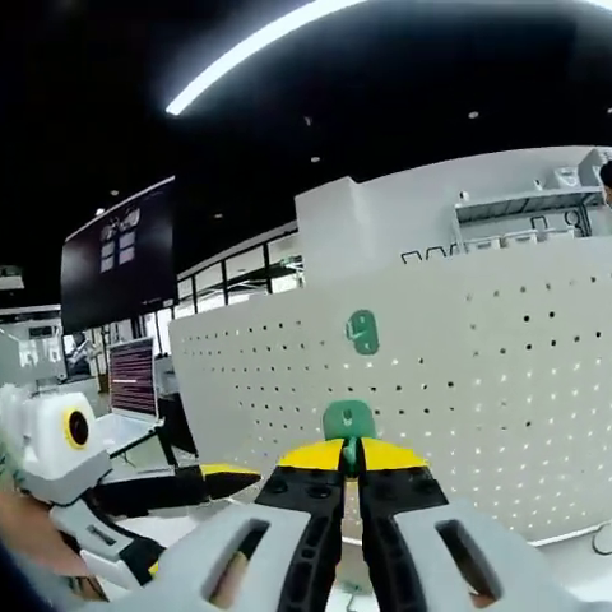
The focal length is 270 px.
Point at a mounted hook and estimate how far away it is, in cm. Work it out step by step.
Location: (362, 332)
Edge pixels: (359, 310), (364, 354)
Size in the image = sqrt((364 - 359)^2 + (354 - 310)^2) = 44 px
True size: about 4.4 cm
Depth = focal length * true size / size in the image = 270 * 4.4 / 44 = 27.0 cm
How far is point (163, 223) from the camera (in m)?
0.541
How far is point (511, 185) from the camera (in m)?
2.111
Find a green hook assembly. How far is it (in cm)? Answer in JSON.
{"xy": [348, 418], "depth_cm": 12.3}
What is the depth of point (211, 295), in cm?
455.8
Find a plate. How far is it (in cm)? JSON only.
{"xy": [510, 383], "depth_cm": 20.9}
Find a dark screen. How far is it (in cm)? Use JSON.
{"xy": [117, 262], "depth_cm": 53.9}
